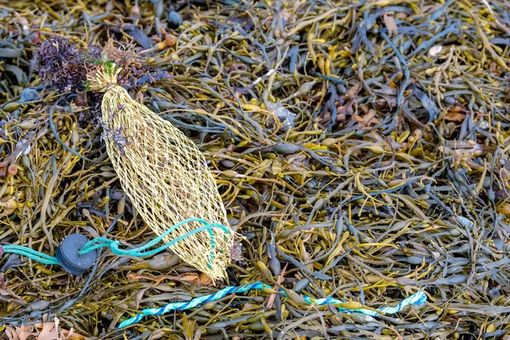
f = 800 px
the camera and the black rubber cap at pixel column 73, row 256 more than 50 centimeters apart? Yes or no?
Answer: yes
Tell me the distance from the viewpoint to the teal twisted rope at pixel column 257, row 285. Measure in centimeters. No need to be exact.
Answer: 99
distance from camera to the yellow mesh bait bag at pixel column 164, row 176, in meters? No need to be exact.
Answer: 0.99
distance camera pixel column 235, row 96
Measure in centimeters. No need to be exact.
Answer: 112
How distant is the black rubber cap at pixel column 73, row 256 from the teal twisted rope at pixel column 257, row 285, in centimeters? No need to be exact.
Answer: 23
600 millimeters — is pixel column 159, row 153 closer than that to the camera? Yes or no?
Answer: no
